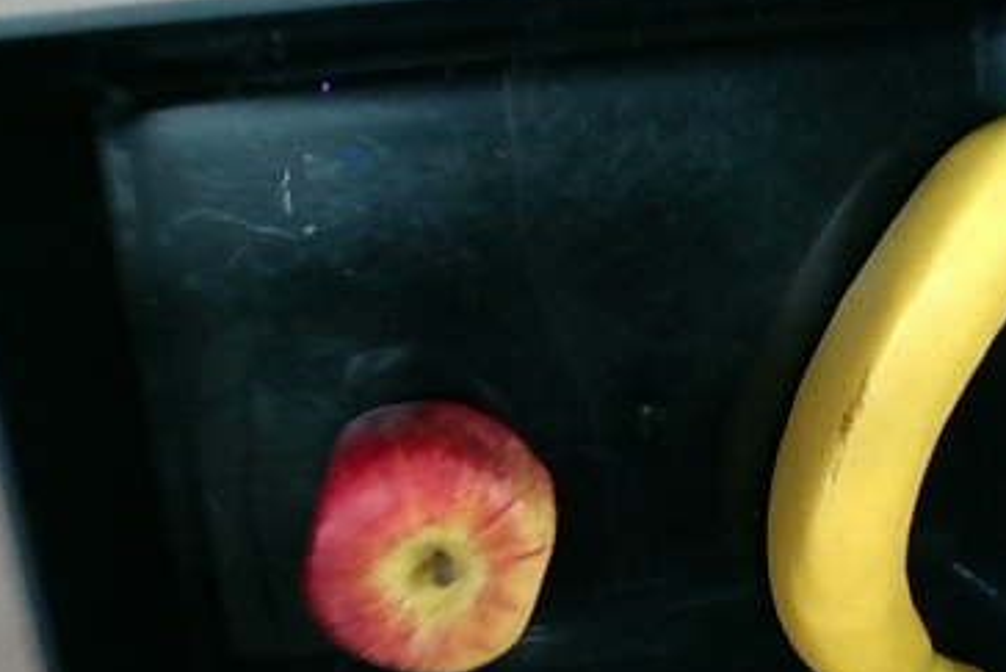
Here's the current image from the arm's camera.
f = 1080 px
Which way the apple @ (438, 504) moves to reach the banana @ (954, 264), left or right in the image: right.
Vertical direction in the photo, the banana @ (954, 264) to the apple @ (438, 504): down.
